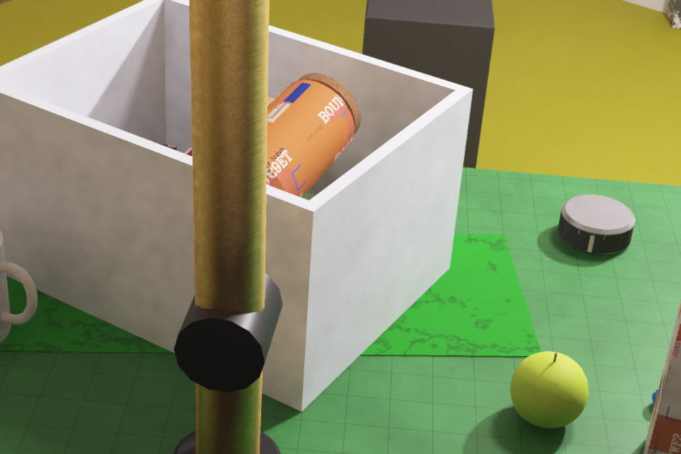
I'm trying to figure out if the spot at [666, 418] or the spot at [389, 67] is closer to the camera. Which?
The spot at [666, 418].

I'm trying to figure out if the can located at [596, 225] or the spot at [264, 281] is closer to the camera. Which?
The spot at [264, 281].

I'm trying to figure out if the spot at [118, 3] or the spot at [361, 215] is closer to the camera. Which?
The spot at [361, 215].

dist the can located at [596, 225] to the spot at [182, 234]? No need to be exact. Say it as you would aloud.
Five hundred fourteen millimetres.

